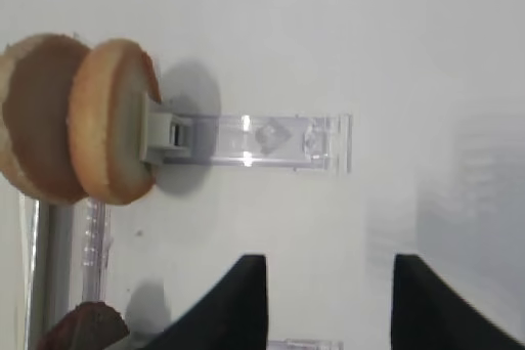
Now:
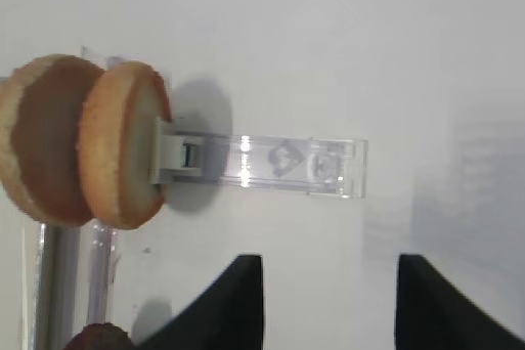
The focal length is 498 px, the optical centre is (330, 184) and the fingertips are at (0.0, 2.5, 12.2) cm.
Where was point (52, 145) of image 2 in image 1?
[43, 120]
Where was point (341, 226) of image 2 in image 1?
[329, 201]
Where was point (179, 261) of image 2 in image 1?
[171, 243]
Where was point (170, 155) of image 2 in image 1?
[159, 132]
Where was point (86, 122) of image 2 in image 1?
[75, 95]
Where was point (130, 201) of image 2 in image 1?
[119, 175]
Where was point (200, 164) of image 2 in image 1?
[189, 144]
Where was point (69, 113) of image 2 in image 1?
[60, 88]
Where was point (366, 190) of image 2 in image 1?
[352, 165]
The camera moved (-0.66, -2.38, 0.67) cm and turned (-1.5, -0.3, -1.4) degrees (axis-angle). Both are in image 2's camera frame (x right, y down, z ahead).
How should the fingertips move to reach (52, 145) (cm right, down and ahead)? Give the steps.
Same point in image 1: (43, 120)
Lens distortion: small
Corrected for the turn = (43, 120) rotated by (1.5, 0.3, 1.4) degrees = (47, 100)
Parallax in y = 100 - 145 = -45 px
Pixels from centre = 100 - 184 = -84 px
Depth = (focal length · move down - pixels from centre · move ahead) / parallax = (498 · (-2.38) - (-84) · 0.67) / (-45) = (-1185.24 - (-56.28)) / (-45) = -1128.96 / (-45) = 25.1 cm
Right of the camera = (x - centre x) · depth / focal length = (52 - 330) · 25.1 / 498 = -14.0 cm
Down from the camera = (y - centre y) · depth / focal length = (145 - 184) · 25.1 / 498 = -2.0 cm
From the fingertips = (right, down, depth) - fingertips = (-14.0, -2.0, 25.1) - (0.0, 2.5, 12.2) = (-14.0, -4.5, 12.9) cm
Is that point where the fingertips would close? no
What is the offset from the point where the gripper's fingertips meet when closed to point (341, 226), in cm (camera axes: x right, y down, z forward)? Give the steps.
Same point in image 1: (329, 201)
Lens distortion: small
Corrected for the turn = (329, 201) rotated by (1.5, 0.3, 1.4) degrees = (331, 188)
Parallax in y = 188 - 226 = -38 px
Pixels from centre = 188 - 184 = 4 px
Depth = (focal length · move down - pixels from centre · move ahead) / parallax = (498 · (-2.38) - 4 · 0.67) / (-38) = (-1185.24 - 2.68) / (-38) = -1187.92 / (-38) = 31.3 cm
Right of the camera = (x - centre x) · depth / focal length = (341 - 330) · 31.3 / 498 = 0.7 cm
Down from the camera = (y - centre y) · depth / focal length = (226 - 184) · 31.3 / 498 = 2.6 cm
From the fingertips = (right, down, depth) - fingertips = (0.7, 2.6, 31.3) - (0.0, 2.5, 12.2) = (0.7, 0.1, 19.1) cm
Is that point where the fingertips would close? no
